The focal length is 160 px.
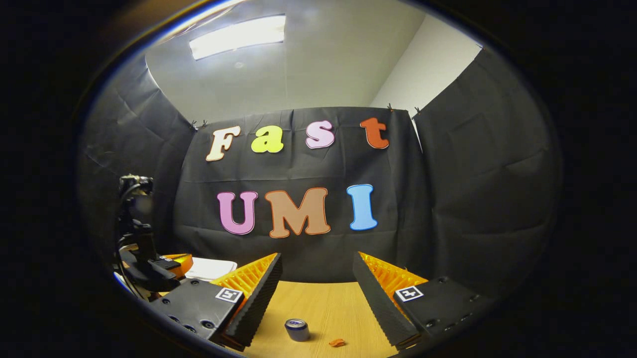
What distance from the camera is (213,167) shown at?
100.8 centimetres

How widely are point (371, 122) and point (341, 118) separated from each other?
0.240 m

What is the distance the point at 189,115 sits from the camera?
6.770ft

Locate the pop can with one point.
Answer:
(297,329)

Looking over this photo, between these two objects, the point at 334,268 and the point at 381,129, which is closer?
the point at 334,268

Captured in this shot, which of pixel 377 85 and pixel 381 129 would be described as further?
pixel 377 85

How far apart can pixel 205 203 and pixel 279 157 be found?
24.67 inches

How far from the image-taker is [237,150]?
1.050m

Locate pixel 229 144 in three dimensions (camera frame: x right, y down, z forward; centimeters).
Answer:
(-64.1, -43.0, 105.4)

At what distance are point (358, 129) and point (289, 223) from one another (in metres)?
0.899

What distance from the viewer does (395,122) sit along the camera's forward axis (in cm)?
112.6

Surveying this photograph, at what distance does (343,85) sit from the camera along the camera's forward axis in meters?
2.133

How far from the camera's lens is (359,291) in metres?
0.676

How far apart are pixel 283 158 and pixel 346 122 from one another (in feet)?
1.913

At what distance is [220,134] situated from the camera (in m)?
1.081

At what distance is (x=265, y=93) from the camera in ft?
6.870

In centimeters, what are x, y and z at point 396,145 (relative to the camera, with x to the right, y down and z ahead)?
(59.5, -41.0, 104.2)

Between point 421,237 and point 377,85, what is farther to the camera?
point 377,85
